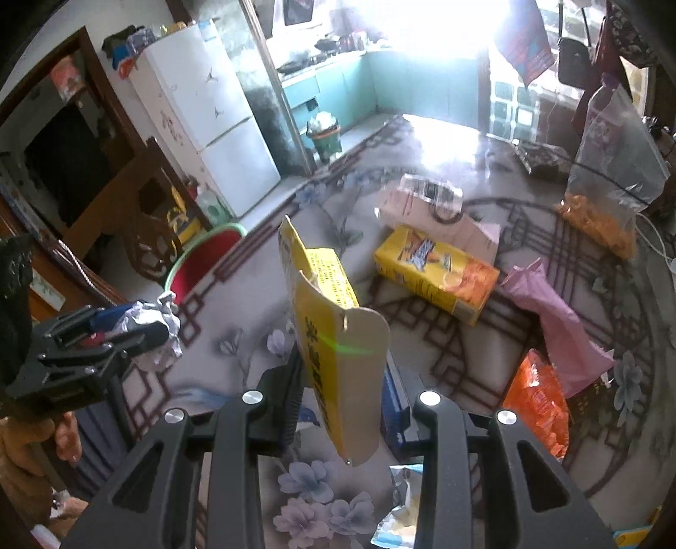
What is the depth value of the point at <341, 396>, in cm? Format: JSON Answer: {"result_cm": 8}
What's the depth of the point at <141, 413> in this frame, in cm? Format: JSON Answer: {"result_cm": 26}
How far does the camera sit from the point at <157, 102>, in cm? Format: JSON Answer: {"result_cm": 108}
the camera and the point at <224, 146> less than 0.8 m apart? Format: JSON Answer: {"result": false}
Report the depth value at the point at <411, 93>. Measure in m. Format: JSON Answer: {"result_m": 2.08}
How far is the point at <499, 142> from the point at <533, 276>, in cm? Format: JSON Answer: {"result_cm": 41}
